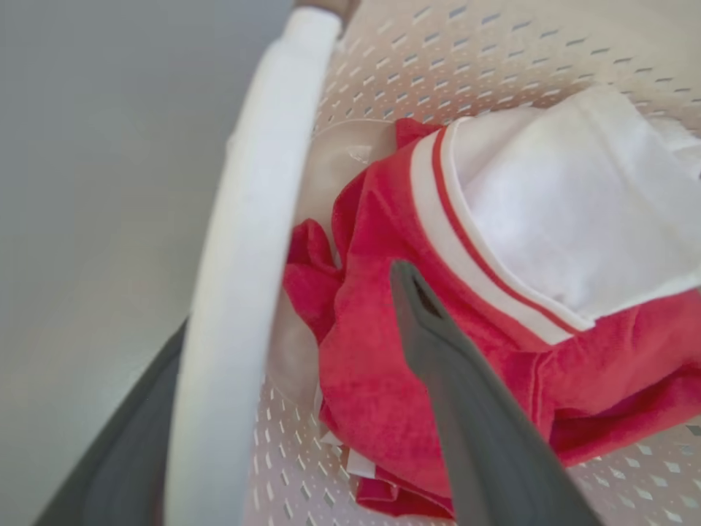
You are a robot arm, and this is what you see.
Question: How far apart are the spot at pixel (191,231) and the spot at pixel (55,151) in real space, point to point? (Unit: inches)
Answer: 3.0 in

Question: Looking at this photo, what's the depth of the spot at pixel (144,51)? (Unit: inches)
Answer: 6.5 in

Question: Is the separation between the spot at pixel (191,231) and the camera under 5.5 in?
Answer: No

Question: How far off is the spot at pixel (48,98) from whoever took this picture? (Unit: inches)
Answer: 6.0 in

Question: So is the spot at pixel (55,151) further from the camera than 3 in, would you say?
Answer: Yes

